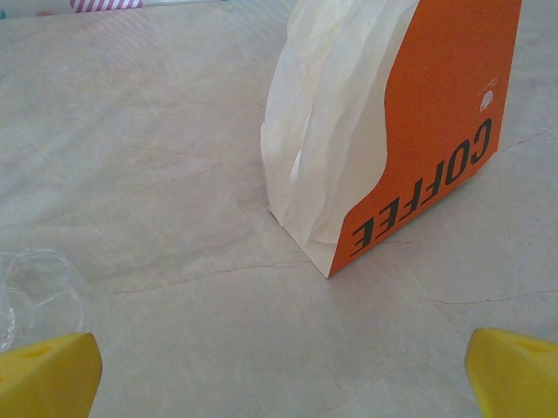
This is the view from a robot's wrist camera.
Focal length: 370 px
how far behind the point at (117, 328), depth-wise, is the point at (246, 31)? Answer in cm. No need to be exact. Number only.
18

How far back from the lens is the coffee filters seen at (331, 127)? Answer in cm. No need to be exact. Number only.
15

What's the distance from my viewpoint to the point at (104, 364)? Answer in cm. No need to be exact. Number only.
16

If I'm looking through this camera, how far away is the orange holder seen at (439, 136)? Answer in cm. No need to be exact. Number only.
16

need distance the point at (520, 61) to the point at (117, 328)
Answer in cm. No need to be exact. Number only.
32

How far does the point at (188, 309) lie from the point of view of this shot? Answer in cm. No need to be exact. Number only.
17

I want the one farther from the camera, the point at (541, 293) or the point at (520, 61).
point at (520, 61)

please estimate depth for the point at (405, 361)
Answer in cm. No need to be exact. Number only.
15

